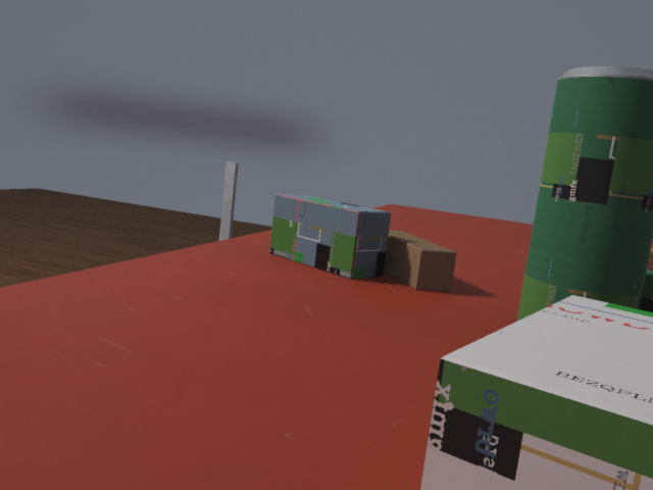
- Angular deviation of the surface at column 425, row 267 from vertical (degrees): 0°
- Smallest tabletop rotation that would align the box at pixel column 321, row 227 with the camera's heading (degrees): 44°
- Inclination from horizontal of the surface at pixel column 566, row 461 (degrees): 90°
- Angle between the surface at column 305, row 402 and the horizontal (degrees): 0°
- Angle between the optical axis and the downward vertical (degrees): 81°
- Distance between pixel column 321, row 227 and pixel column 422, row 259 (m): 0.076m
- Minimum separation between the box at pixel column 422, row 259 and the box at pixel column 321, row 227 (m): 0.009m
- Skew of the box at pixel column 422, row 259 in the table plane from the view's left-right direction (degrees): 73°
